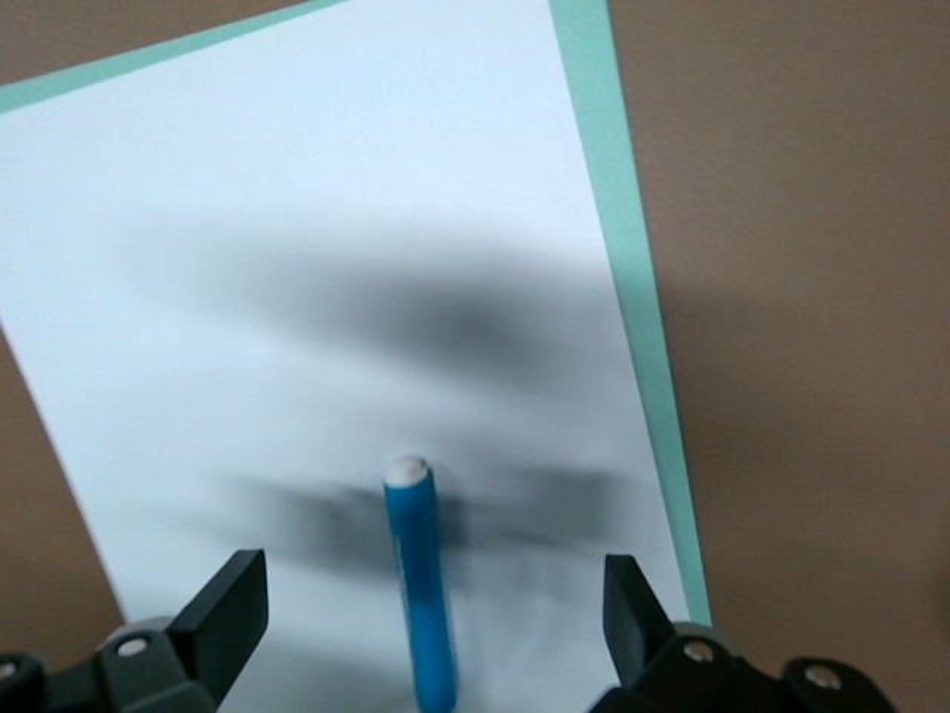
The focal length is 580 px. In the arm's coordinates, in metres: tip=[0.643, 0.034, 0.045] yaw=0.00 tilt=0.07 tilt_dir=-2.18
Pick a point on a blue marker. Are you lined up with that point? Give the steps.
Blue marker: pixel (407, 486)
Where the gripper would land: (452, 501)
Error right in the picture ≈ -0.015 m
Error up in the picture ≈ 0.010 m
Picture right, in the arm's axes = (cos(yaw), sin(yaw)) = (cos(0.00), sin(0.00)) = (1.000, 0.000)
Picture up, in the arm's axes = (-sin(yaw), cos(yaw)) = (0.000, 1.000)
Move = error right × picture right + error up × picture up = -0.015 × (1.000, 0.000) + 0.010 × (0.000, 1.000) = (-0.015, 0.010) m
Goal = tip + move = (0.643, 0.034) + (-0.015, 0.010) = (0.628, 0.044) m
Length of the move = √((-0.015)² + 0.010²) = 0.018 m
Lined up (within 0.02 m)? 0.018 < 0.02, so yes
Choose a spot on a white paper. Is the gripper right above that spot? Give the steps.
White paper: pixel (305, 259)
Where the gripper would land: (452, 501)
Error right in the picture ≈ -0.048 m
Error up in the picture ≈ 0.087 m
Picture right, in the arm's axes = (cos(yaw), sin(yaw)) = (cos(0.00), sin(0.00)) = (1.000, 0.000)
Picture up, in the arm's axes = (-sin(yaw), cos(yaw)) = (0.000, 1.000)
Move = error right × picture right + error up × picture up = -0.048 × (1.000, 0.000) + 0.087 × (0.000, 1.000) = (-0.048, 0.087) m
Goal = tip + move = (0.643, 0.034) + (-0.048, 0.087) = (0.595, 0.121) m
Length of the move = √((-0.048)² + 0.087²) = 0.099 m
Lined up (within 0.02 m)? 0.099 ≥ 0.02, so no
